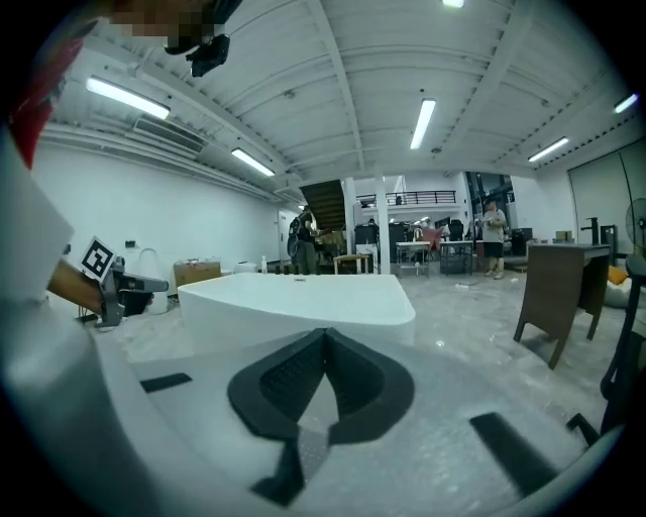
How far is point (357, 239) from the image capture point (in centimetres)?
381.8

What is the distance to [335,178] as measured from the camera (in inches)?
149.45

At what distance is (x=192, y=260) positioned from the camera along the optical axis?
251.1 cm

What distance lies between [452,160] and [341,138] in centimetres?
282.9

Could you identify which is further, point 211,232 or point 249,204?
point 249,204

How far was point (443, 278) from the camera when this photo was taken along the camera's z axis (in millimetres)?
2714

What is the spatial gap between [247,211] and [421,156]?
15.845 feet

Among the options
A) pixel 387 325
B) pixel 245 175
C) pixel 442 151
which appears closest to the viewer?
pixel 387 325

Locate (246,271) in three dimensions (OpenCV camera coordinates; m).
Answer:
(-1.834, 0.426, 3.337)

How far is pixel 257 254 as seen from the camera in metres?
4.487

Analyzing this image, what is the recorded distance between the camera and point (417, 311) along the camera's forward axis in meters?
1.520

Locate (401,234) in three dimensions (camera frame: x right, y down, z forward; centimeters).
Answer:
(190.0, -45.5, 351.6)

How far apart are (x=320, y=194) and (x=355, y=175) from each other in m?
1.380

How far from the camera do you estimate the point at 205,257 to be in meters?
2.891

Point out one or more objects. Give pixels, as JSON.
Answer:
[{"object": "tub", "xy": [302, 298]}]

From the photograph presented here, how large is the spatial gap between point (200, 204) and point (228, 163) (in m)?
1.138

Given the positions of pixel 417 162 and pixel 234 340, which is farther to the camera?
pixel 417 162

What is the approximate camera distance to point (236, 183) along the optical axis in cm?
325.0
